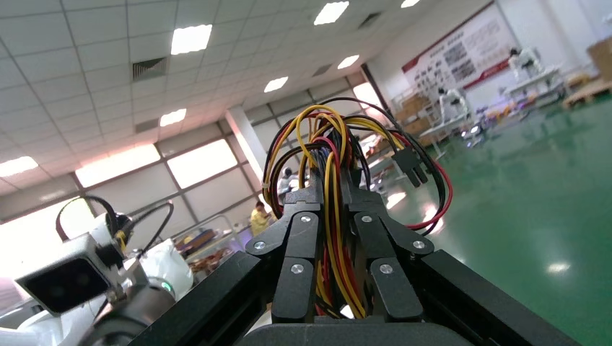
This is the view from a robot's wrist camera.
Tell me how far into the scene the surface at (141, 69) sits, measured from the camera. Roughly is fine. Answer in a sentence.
The surface at (141, 69) appears at a camera distance of 480 centimeters.
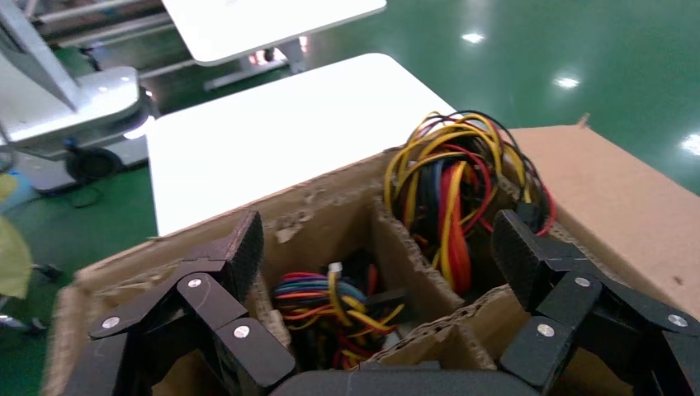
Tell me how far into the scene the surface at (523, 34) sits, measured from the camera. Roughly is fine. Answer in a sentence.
The surface at (523, 34) appears at a camera distance of 220 centimeters.
